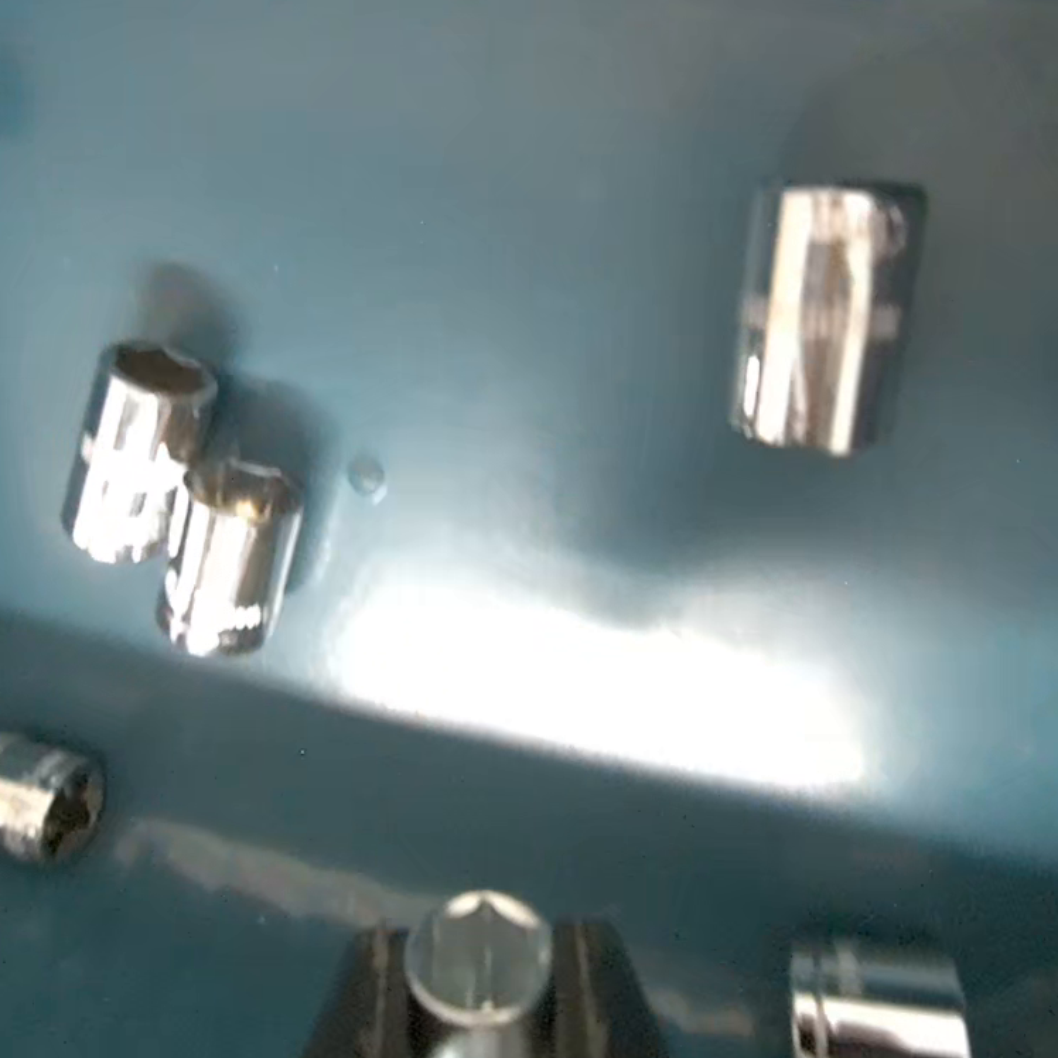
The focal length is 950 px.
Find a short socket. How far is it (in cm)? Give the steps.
Location: (152, 403)
Endpoints: (112, 563), (167, 348)
Span in the image = sqrt((167 - 112)**2 + (563 - 348)**2) = 222 px
Physical span ~ 2.8 cm
Depth = focal length * physical span / span in the image = 950 * 2.8 / 222 = 12.0 cm
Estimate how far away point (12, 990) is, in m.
0.141
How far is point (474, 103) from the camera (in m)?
0.114
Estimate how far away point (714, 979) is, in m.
0.138
